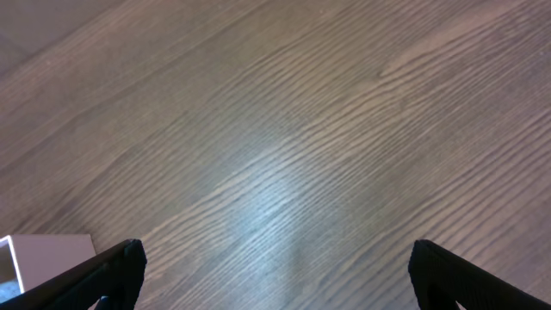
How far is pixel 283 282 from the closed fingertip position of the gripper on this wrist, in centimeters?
25.8

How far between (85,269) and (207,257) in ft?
0.958

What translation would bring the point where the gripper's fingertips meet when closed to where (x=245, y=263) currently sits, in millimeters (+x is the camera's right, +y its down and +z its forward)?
(-33, 97, 241)

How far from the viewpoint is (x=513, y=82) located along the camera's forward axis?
1.173 feet

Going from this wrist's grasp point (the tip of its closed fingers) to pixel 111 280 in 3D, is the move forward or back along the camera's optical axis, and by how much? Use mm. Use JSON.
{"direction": "back", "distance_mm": 17}

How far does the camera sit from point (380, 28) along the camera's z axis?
15.82 inches

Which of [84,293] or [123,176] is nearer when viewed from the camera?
[84,293]

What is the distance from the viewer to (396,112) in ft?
1.198

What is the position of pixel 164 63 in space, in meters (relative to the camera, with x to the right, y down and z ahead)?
(-0.167, -0.140, 0.430)

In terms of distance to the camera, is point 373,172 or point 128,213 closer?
point 373,172

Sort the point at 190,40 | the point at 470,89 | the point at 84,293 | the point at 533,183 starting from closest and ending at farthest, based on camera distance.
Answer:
1. the point at 84,293
2. the point at 533,183
3. the point at 470,89
4. the point at 190,40

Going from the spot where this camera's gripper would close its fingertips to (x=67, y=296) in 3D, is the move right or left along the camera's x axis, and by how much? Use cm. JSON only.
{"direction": "left", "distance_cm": 4.6}

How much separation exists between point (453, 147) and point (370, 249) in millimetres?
163

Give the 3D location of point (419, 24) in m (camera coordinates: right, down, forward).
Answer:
(0.210, -0.185, 0.396)

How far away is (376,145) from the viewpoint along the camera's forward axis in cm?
35.6

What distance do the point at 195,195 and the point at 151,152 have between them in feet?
0.300

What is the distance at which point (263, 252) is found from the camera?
1.106ft

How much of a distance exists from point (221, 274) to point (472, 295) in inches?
12.29

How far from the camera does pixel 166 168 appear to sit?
382 millimetres

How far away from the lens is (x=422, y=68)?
378mm

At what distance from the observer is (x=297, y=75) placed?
0.397 metres

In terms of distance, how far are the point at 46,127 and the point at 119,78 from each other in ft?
0.432

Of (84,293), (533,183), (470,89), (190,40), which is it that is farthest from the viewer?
(190,40)

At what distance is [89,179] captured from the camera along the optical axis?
0.391 metres

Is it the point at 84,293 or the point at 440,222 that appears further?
the point at 440,222

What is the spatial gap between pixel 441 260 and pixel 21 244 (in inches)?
14.26

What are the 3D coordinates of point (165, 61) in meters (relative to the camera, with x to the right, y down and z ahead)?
(-0.166, -0.143, 0.430)
